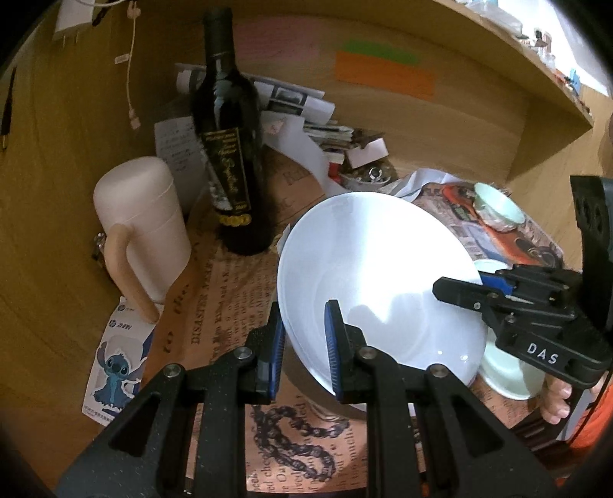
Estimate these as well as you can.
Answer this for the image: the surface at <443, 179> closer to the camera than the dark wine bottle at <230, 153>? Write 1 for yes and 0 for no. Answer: 0
